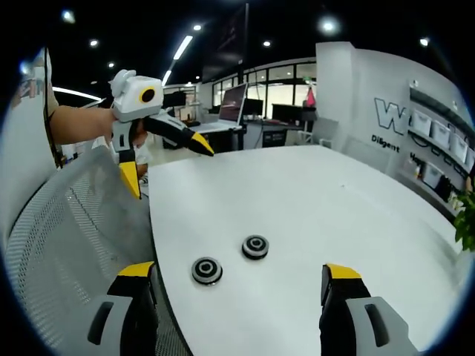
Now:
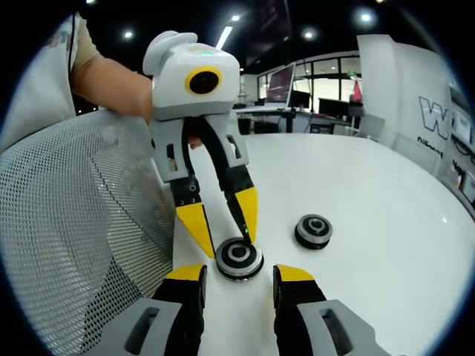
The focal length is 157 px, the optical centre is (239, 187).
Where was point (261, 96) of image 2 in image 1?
[216, 103]
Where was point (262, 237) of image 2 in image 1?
[219, 254]
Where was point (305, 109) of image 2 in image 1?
[258, 116]
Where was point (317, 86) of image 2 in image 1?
[271, 92]
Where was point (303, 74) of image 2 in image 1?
[258, 80]
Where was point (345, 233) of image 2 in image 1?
[282, 244]
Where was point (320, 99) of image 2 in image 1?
[273, 105]
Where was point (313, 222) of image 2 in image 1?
[254, 241]
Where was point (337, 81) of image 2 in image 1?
[291, 86]
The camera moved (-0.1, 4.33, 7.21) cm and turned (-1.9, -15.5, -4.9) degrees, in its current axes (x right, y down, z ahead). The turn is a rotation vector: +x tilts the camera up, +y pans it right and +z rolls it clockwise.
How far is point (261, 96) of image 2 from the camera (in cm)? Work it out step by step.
Match in image 1: (216, 103)
Lens distortion: too large to triangulate
Estimated depth ≈ 450.9 cm
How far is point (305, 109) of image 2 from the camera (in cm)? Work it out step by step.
Match in image 1: (258, 116)
Lens distortion: too large to triangulate
Estimated depth ≈ 225.6 cm
